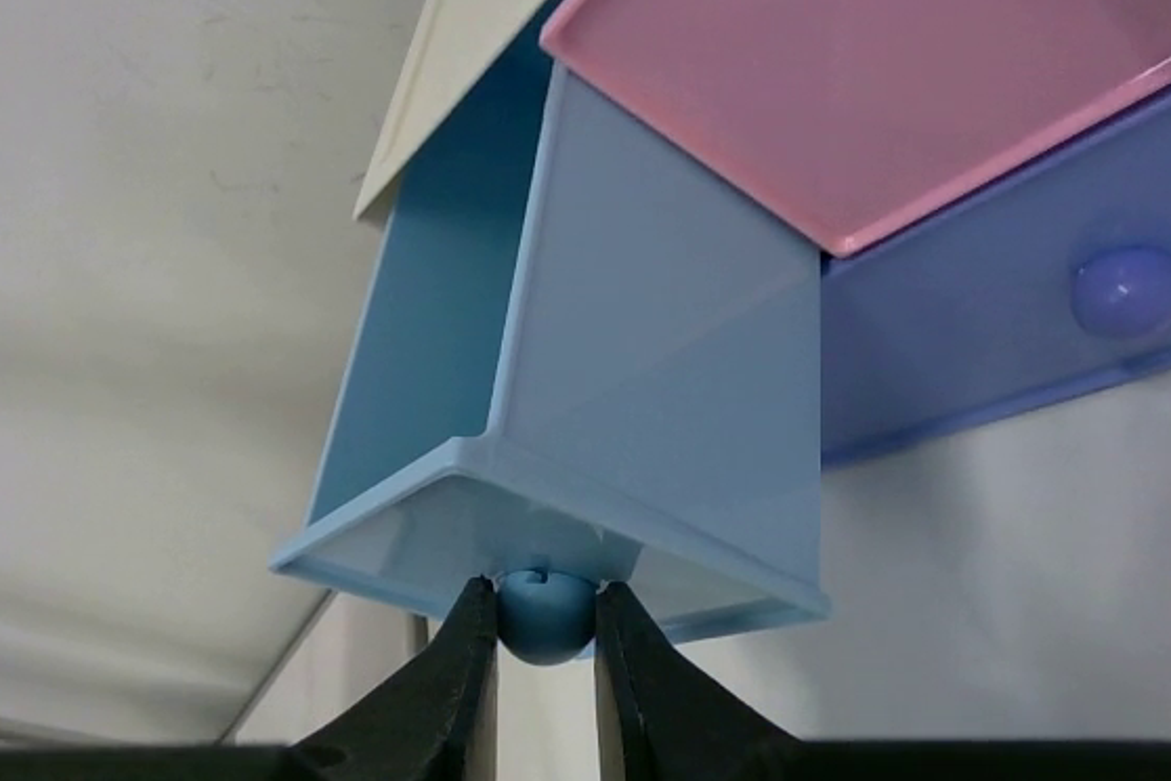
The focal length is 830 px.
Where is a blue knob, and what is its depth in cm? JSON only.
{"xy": [1127, 290], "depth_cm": 15.8}
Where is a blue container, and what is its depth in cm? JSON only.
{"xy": [582, 385], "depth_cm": 12.0}
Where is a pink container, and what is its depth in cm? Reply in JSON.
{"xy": [857, 93], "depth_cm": 13.5}
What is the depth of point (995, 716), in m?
0.19
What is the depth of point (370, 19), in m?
0.41
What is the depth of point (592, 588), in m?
0.14
